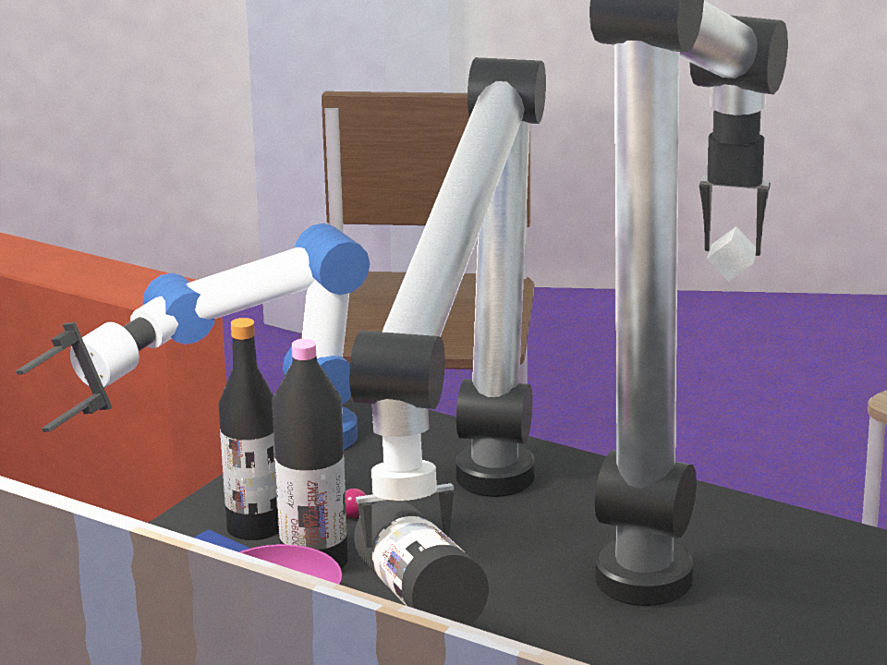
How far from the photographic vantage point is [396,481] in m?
2.352

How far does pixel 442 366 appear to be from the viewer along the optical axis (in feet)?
7.800

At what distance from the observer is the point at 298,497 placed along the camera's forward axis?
2.637 metres

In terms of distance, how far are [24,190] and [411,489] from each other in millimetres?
3333

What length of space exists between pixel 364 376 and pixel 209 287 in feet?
2.240

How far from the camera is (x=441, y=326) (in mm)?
2410

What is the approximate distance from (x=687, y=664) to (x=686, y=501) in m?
0.218

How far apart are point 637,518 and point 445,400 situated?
89.16 inches

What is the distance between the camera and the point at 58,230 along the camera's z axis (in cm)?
550.1

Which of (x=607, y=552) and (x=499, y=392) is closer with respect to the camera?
(x=607, y=552)

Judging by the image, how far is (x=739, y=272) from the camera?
2.790 m

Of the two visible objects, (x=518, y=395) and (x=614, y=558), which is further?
(x=518, y=395)

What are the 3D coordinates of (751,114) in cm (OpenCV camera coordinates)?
(39.7, -28.1, 267.9)

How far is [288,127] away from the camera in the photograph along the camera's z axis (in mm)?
4967

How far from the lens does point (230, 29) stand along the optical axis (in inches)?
205.91

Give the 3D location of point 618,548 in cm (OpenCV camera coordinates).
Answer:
(22.1, 27.2, 262.4)

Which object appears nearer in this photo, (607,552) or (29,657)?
(29,657)
